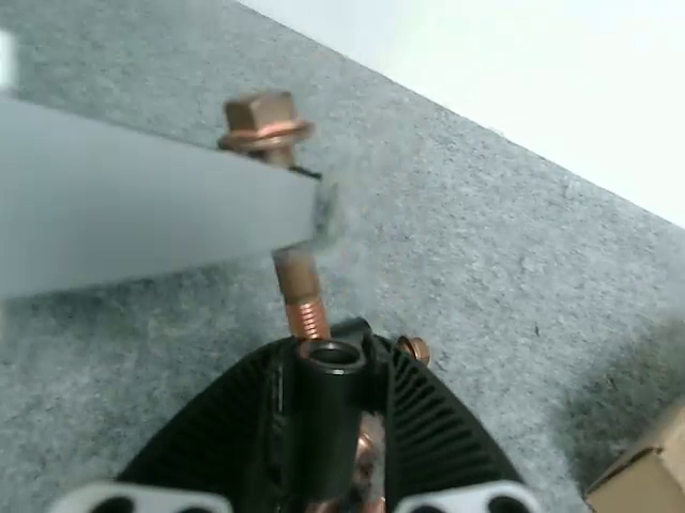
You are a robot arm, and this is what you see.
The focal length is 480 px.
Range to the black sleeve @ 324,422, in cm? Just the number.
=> 11.3
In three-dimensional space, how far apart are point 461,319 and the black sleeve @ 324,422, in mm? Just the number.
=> 174
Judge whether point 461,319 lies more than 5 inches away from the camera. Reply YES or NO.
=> YES
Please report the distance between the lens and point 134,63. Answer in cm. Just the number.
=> 40.9
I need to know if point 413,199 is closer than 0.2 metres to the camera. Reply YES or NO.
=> NO
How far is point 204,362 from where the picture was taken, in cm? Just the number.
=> 22.0
